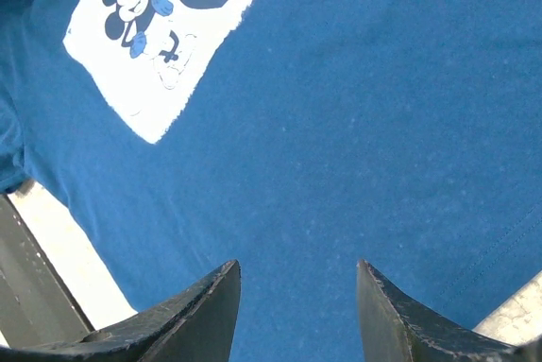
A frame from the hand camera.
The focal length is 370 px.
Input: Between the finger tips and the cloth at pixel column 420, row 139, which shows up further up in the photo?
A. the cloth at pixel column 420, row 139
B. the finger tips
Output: A.
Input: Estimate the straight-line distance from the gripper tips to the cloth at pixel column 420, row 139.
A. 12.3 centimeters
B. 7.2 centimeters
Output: A.
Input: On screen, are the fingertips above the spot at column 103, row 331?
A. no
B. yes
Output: B.
